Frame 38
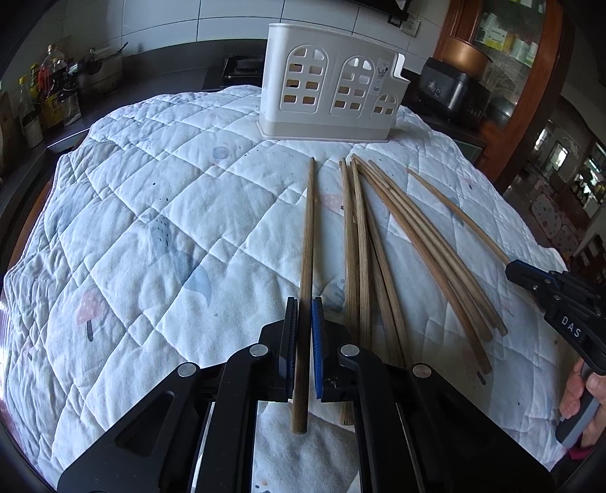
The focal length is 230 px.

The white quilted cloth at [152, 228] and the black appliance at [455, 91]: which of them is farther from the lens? black appliance
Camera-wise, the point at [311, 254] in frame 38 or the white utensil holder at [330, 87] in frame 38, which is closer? point at [311, 254] in frame 38
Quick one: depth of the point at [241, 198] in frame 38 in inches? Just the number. 7.3
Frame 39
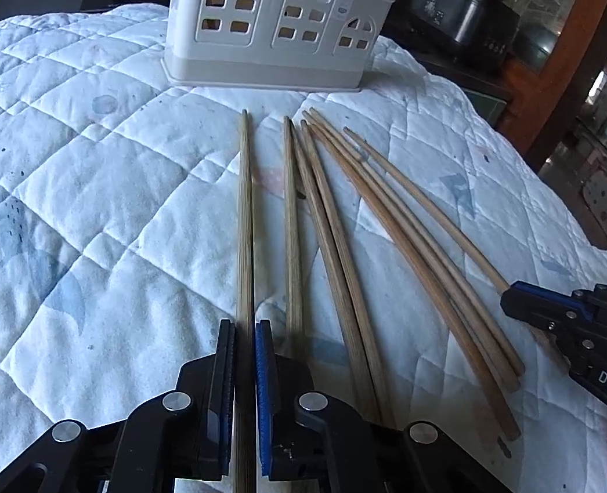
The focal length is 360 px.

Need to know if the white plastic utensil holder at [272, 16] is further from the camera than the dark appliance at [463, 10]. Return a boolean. false
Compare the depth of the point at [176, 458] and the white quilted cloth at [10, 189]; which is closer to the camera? point at [176, 458]
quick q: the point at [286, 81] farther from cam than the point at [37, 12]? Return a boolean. false
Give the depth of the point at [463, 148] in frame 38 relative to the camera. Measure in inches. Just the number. 29.1
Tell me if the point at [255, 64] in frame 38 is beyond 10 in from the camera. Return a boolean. true
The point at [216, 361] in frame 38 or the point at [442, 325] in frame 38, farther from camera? point at [442, 325] in frame 38
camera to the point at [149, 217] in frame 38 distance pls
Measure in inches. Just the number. 6.2
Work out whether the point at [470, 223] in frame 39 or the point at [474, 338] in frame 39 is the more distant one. point at [470, 223] in frame 39
